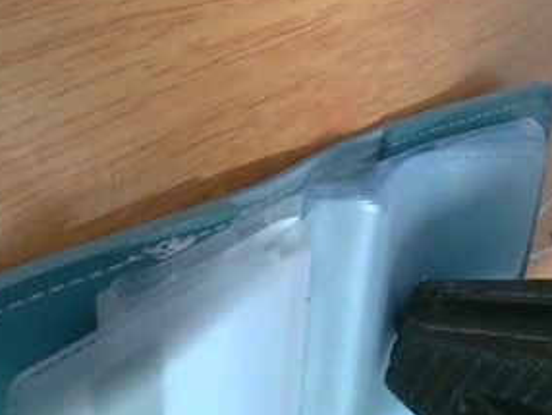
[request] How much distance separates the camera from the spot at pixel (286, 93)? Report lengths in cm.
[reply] 12.3
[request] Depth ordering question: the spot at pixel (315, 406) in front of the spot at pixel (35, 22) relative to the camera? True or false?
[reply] False.
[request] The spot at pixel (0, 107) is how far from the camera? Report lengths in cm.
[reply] 8.6
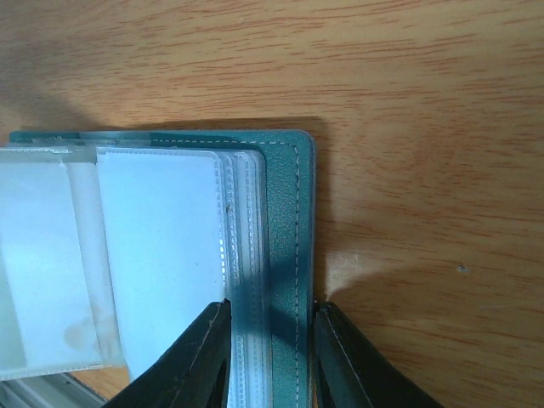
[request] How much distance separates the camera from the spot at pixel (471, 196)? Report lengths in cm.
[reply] 7.1
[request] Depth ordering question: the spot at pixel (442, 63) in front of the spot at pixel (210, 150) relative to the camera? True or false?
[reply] True.
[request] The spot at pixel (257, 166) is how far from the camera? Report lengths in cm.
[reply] 8.4
